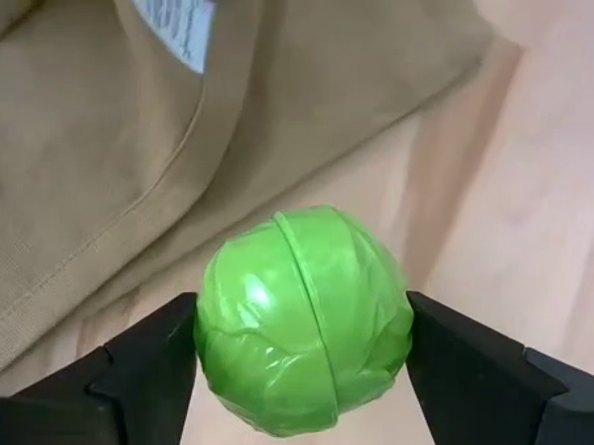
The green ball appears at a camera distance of 8.6 centimetres.
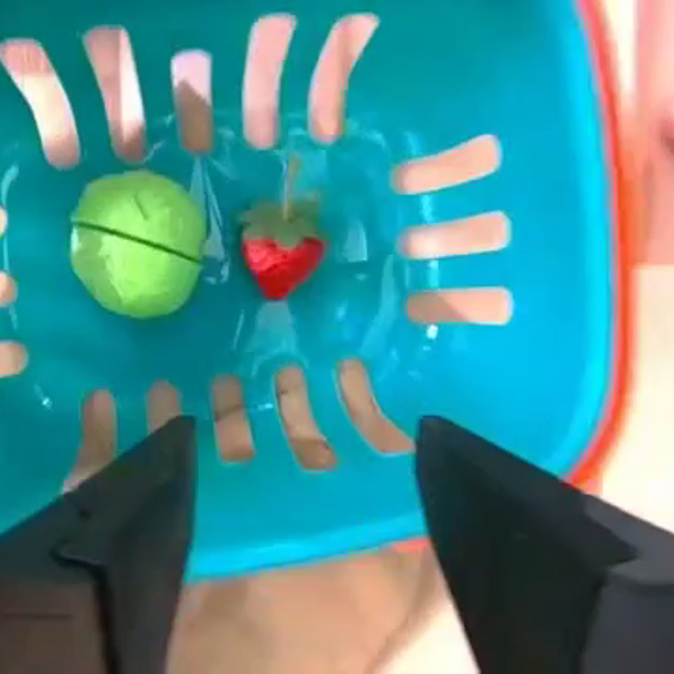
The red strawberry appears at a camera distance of 24.3 centimetres.
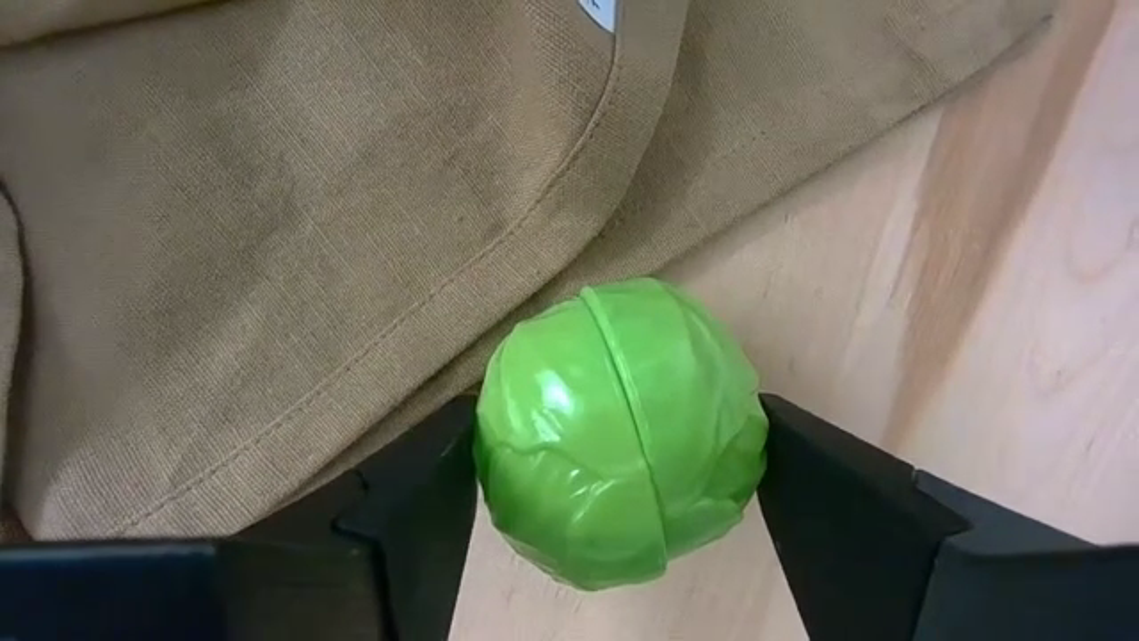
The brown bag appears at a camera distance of 10.9 centimetres.
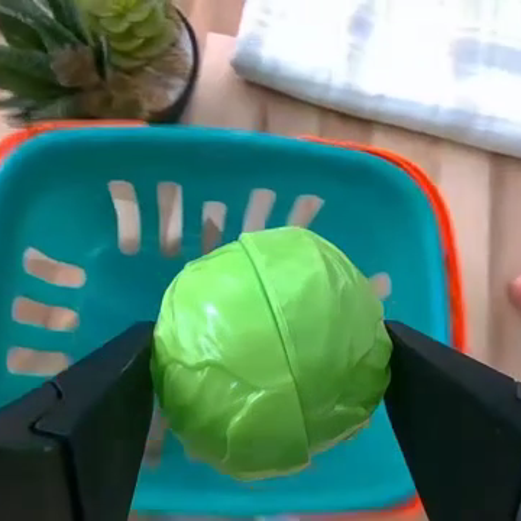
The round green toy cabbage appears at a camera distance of 8.4 centimetres.
